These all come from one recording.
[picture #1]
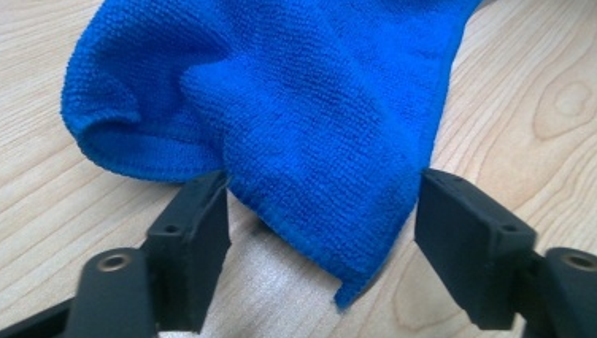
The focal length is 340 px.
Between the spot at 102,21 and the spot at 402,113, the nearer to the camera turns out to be the spot at 102,21.
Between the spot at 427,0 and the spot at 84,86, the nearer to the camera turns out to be the spot at 84,86.
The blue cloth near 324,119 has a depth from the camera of 10.1 cm.
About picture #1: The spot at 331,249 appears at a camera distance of 9.1 cm.
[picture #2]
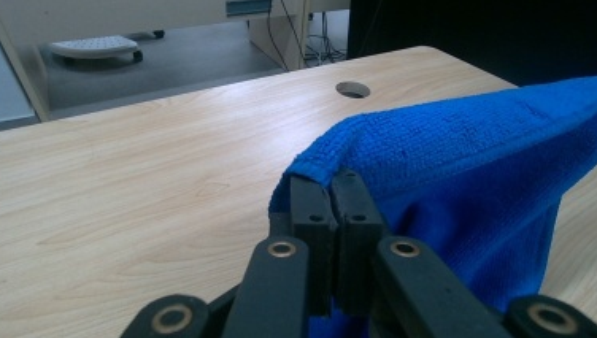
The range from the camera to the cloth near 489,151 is 12.6 cm.
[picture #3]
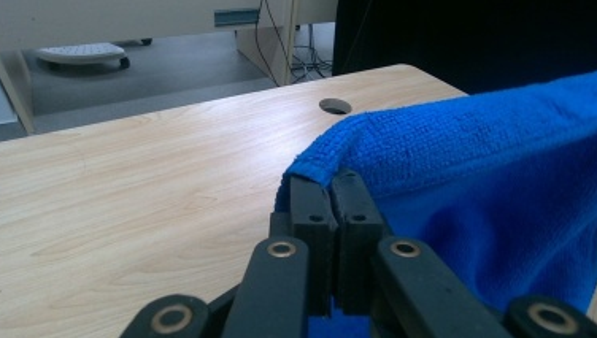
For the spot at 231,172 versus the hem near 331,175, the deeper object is the spot at 231,172.
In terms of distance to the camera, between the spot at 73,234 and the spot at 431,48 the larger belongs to the spot at 431,48.
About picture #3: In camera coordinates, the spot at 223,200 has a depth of 34.0 cm.
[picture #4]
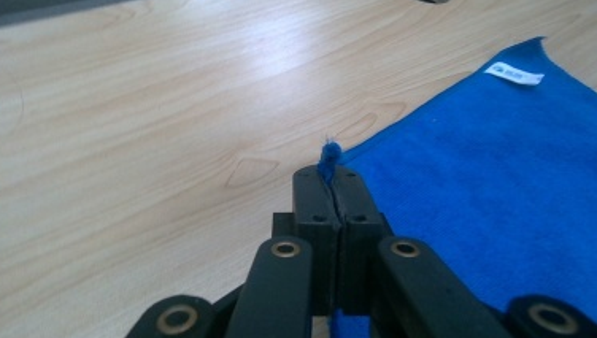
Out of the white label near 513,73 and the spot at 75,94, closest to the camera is the spot at 75,94.
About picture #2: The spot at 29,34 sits 112.9 cm from the camera.
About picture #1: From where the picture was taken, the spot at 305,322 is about 10.5 cm away.
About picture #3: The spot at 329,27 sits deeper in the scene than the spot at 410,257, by 221.5 cm.
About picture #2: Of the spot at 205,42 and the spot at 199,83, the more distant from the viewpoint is the spot at 205,42.
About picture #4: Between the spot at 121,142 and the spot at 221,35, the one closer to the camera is the spot at 121,142.
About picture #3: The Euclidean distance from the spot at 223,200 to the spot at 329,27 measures 218.7 cm.
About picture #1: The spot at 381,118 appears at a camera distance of 10.0 cm.
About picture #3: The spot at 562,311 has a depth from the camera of 5.5 cm.
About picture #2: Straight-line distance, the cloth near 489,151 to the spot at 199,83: 166.6 cm.
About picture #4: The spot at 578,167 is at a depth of 20.8 cm.
